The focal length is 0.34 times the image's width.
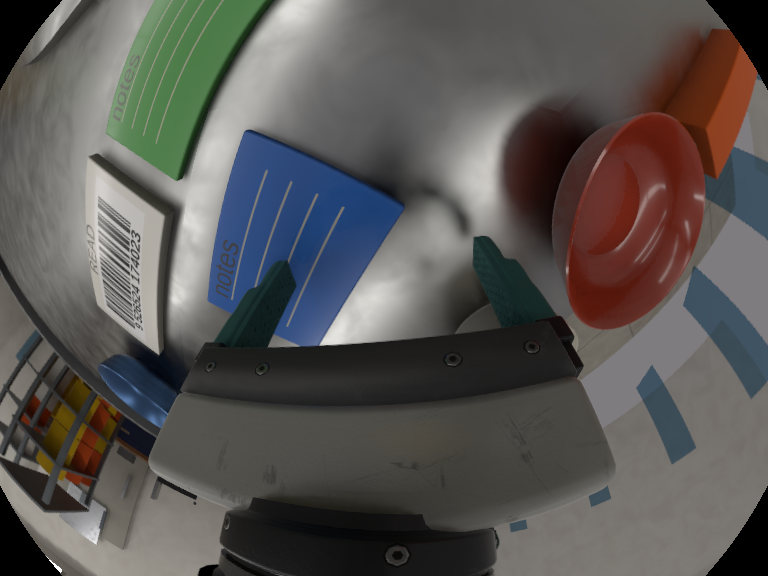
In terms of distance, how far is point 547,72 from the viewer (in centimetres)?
9.6

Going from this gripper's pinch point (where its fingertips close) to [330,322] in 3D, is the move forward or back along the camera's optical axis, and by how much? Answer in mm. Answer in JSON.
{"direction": "forward", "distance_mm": 48}

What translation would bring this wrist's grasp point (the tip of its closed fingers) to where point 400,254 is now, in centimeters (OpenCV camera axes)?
(1.4, -0.7, 2.2)

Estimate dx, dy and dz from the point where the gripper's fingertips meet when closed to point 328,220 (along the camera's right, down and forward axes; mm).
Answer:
(-31, -26, 1)

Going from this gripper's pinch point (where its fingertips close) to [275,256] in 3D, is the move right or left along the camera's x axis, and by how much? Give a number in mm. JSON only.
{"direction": "left", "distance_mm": 72}

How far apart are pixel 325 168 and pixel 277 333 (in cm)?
14.4

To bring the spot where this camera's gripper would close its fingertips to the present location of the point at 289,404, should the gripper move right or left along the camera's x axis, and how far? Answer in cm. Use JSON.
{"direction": "left", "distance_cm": 1.9}

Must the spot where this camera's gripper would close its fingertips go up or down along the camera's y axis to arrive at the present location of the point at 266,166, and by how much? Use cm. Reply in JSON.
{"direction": "up", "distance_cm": 5.7}

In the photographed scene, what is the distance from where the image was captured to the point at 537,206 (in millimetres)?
149

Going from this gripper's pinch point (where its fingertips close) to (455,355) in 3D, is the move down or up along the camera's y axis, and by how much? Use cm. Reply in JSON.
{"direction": "down", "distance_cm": 3.2}

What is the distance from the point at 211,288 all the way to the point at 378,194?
0.514 ft

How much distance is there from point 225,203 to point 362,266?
104 millimetres

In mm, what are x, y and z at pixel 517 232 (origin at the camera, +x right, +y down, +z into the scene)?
(92, -38, 161)

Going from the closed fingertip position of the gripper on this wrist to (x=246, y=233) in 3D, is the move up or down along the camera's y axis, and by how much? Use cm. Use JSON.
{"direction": "up", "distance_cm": 2.1}

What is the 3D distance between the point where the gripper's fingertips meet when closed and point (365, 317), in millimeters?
69

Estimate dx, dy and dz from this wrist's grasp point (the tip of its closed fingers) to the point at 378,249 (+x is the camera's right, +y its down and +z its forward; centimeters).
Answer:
(-0.1, -1.0, 2.0)

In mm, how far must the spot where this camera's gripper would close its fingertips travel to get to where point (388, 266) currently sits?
28

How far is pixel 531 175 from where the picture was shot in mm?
137

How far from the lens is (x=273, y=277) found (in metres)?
0.14

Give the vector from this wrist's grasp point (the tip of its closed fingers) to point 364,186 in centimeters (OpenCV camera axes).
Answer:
(-0.8, -4.2, -1.1)
